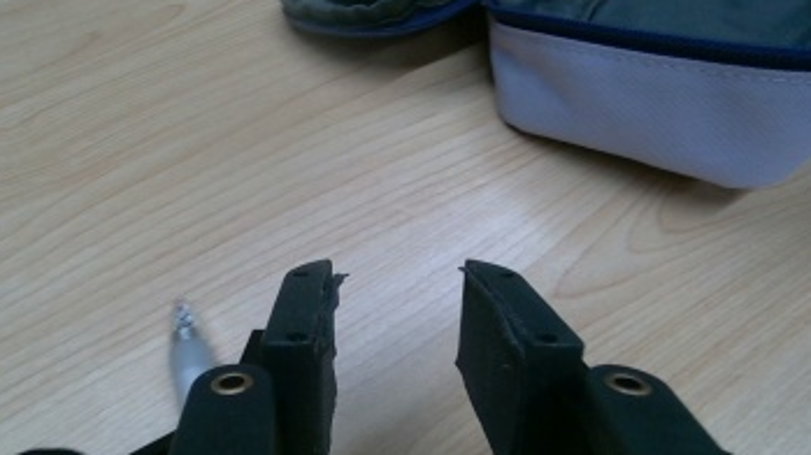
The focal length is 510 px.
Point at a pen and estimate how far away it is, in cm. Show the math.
Pixel: (194, 360)
Endpoints: (170, 354), (210, 354)
Size in the image = 210 - 170 = 40 px
Physical size ≈ 1.1 cm
Depth = focal length * physical size / size in the image = 510 * 1.1 / 40 = 14.0 cm
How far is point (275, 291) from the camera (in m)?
0.157
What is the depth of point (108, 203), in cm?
17.9
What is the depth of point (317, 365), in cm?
7.1
